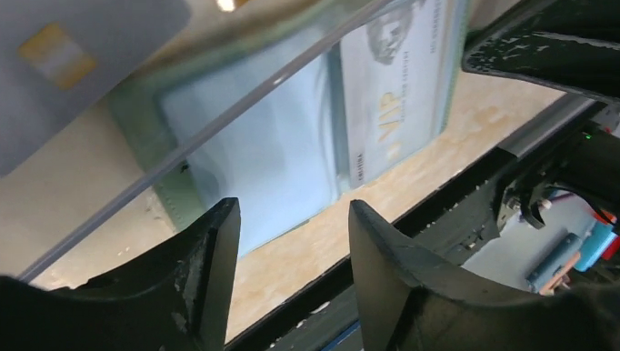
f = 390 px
Q1. Tell me how far into the scene the grey card @ (8, 50) sits, measured from the camera.
A. 66 mm
B. 101 mm
A1. A. 66 mm

Q2. I'd like the distance from the camera to the white-grey credit card @ (394, 77).
A. 53 mm
B. 184 mm
C. 121 mm
D. 80 mm
A2. B. 184 mm

Q3. I want to know how far the white-grey credit card @ (394, 77) is from pixel (349, 47).
A. 36 mm
B. 80 mm
C. 24 mm
D. 54 mm
A3. A. 36 mm

Q4. Pixel (217, 190) closer than 90 mm to the lens?
A. Yes
B. No
A4. B. No

